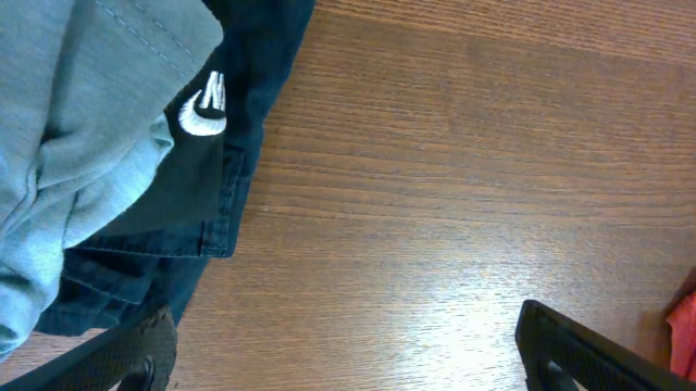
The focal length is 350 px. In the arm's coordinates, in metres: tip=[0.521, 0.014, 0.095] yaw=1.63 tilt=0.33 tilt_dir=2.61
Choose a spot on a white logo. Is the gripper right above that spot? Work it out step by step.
White logo: at (199, 125)
Going straight down, the gripper lands at: (311, 223)
Gap right in the image ≈ -0.045 m
Gap up in the image ≈ 0.052 m
Image right, in the arm's axes = (cos(yaw), sin(yaw)) = (cos(1.63), sin(1.63)) = (-0.059, 0.998)
Image up, in the arm's axes = (-sin(yaw), cos(yaw)) = (-0.998, -0.059)
Move = gap right × image right + gap up × image up = -0.045 × (-0.059, 0.998) + 0.052 × (-0.998, -0.059) = (-0.049, -0.048) m
New position = tip + move = (0.521, 0.014) + (-0.049, -0.048) = (0.472, -0.034) m
Distance to move = √((-0.049)² + (-0.048)²) = 0.069 m
Lined up (within 0.02 m)? 0.069 ≥ 0.02, so no
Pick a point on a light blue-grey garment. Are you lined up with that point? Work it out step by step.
Light blue-grey garment: at (102, 55)
Going straight down, the gripper lands at: (311, 223)
Gap right in the image ≈ -0.059 m
Gap up in the image ≈ 0.069 m
Image right, in the arm's axes = (cos(yaw), sin(yaw)) = (cos(1.63), sin(1.63)) = (-0.059, 0.998)
Image up, in the arm's axes = (-sin(yaw), cos(yaw)) = (-0.998, -0.059)
Move = gap right × image right + gap up × image up = -0.059 × (-0.059, 0.998) + 0.069 × (-0.998, -0.059) = (-0.065, -0.063) m
New position = tip + move = (0.521, 0.014) + (-0.065, -0.063) = (0.456, -0.049) m
Distance to move = √((-0.065)² + (-0.063)²) = 0.091 m
Lined up (within 0.02 m)? 0.091 ≥ 0.02, so no
